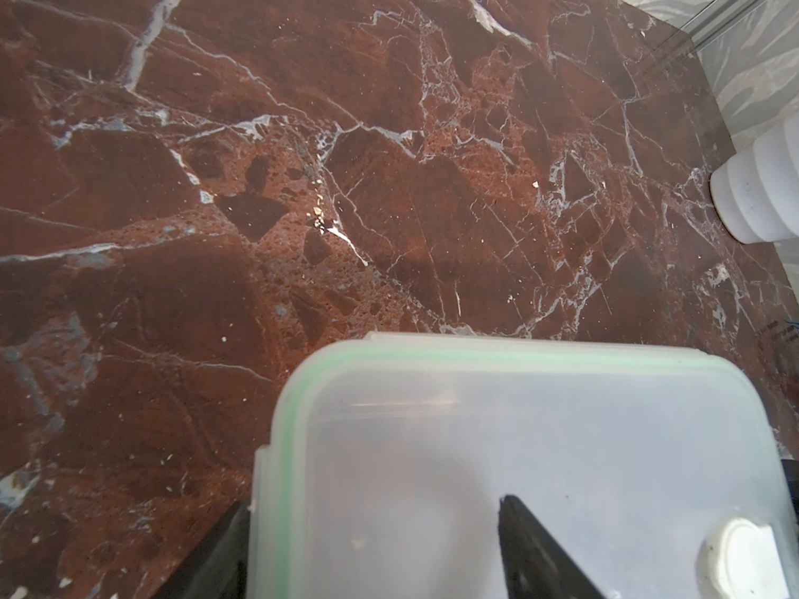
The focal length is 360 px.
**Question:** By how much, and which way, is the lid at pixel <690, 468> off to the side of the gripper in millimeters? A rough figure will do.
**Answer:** 114 millimeters to the right

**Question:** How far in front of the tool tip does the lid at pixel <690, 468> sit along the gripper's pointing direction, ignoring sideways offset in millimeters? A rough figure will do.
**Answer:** 29 millimeters

